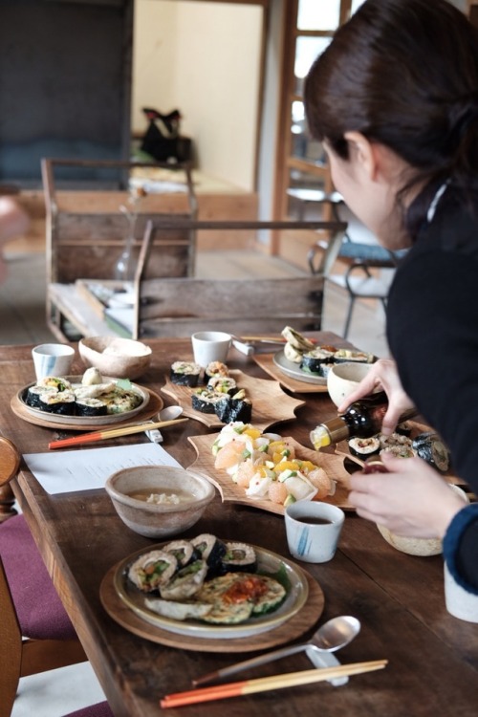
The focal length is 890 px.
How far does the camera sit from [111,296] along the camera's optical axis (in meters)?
3.67

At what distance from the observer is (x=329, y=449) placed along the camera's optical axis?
1619 mm

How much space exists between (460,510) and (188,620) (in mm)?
334

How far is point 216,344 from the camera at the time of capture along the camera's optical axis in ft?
6.58

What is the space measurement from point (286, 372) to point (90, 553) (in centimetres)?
89

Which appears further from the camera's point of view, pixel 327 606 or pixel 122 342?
pixel 122 342

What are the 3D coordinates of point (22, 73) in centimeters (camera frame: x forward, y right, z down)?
(660, -160, -211)

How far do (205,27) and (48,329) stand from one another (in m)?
5.00

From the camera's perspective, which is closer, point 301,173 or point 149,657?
point 149,657

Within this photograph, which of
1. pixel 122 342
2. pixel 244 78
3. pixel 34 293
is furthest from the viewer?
pixel 244 78

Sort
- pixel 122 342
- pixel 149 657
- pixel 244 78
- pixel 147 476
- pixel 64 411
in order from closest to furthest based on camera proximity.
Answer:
pixel 149 657 < pixel 147 476 < pixel 64 411 < pixel 122 342 < pixel 244 78

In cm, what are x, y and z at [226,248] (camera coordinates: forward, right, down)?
(745, -11, -92)

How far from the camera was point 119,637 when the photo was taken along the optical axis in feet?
3.33

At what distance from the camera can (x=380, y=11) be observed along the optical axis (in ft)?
3.12

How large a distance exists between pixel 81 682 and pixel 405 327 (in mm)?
1510

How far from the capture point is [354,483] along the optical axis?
3.51 ft

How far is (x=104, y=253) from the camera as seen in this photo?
13.7ft

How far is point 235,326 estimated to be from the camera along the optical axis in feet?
9.49

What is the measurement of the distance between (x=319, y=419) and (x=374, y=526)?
46 cm

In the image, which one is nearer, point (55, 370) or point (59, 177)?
point (55, 370)

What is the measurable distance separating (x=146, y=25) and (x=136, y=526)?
9011 millimetres

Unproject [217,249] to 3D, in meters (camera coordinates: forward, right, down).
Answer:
(7.39, -0.18, -0.90)

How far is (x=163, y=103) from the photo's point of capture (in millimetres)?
9781
